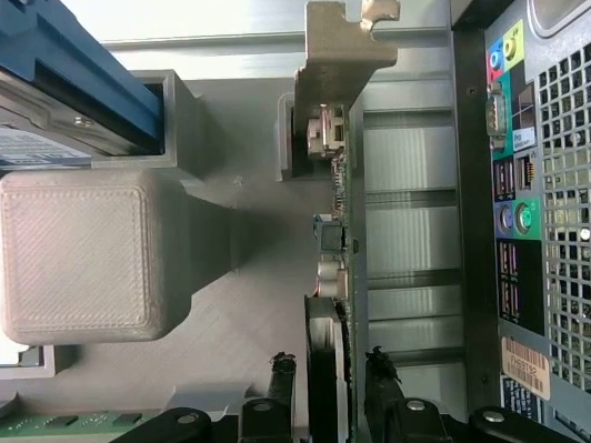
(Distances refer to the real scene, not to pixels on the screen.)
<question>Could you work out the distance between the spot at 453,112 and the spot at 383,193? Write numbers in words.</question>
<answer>five centimetres</answer>
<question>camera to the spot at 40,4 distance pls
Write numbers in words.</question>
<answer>ten centimetres</answer>
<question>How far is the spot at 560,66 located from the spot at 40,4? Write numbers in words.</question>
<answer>fifteen centimetres</answer>
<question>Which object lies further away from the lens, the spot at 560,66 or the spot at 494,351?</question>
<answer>the spot at 494,351</answer>
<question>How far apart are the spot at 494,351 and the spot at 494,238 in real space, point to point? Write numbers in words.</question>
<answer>five centimetres</answer>
